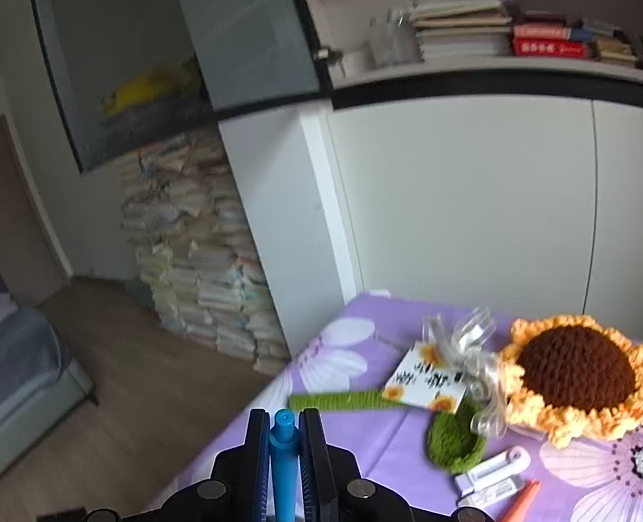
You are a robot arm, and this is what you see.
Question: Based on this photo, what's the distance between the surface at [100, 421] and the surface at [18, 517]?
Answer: around 21.5 inches

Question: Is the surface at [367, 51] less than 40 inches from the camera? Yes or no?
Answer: yes

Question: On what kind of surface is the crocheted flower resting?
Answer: A purple floral-patterned cloth

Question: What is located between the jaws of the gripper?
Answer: A blue pen-like object

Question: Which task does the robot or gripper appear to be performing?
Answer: Handling a blue pen-like object

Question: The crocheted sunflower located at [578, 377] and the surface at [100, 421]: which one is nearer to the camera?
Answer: the crocheted sunflower located at [578, 377]

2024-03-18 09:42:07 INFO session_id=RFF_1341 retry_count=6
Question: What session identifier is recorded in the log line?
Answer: The recorded session identifier is RFF_1341.

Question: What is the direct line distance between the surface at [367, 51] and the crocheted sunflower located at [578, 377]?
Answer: around 27.1 inches

